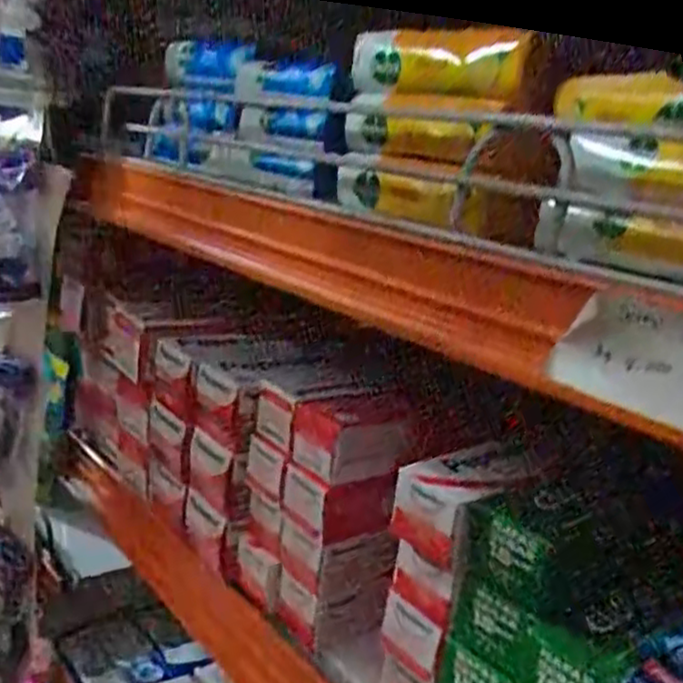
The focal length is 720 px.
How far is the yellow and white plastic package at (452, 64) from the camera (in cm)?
28.5
